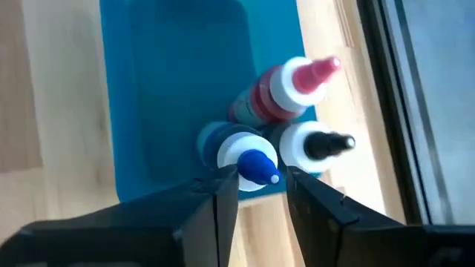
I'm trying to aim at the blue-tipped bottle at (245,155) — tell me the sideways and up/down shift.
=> 0.4 inches left; 0.4 inches up.
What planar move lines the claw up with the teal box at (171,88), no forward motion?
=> 2.7 inches left; 0.8 inches up.
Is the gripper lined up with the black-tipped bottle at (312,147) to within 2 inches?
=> Yes.
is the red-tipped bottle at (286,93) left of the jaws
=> No.
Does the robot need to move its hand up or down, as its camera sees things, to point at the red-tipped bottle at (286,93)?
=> Up.
